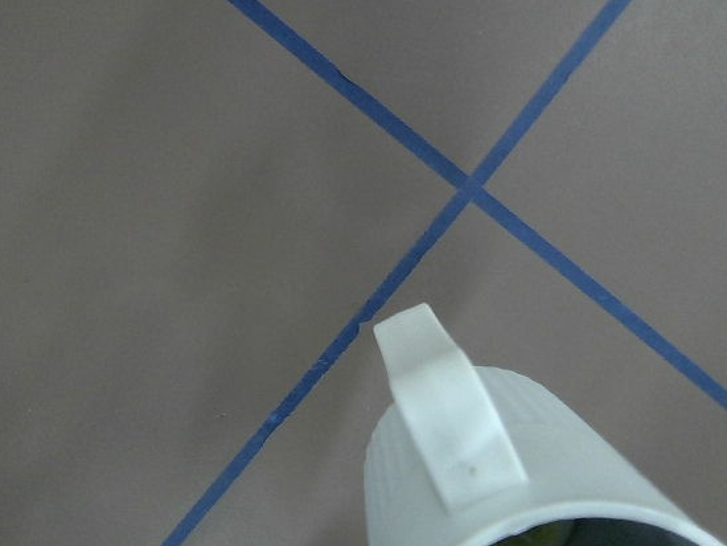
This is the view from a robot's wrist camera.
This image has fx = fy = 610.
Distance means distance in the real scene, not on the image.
Query: Any idea how far point 389,206 is from point 603,472?
Result: 21.5 centimeters.
Query: Point 491,286 — depth?
Result: 37.0 centimeters.
Query: In this image, which is closer: point 603,472 or point 389,206?
Result: Point 603,472.
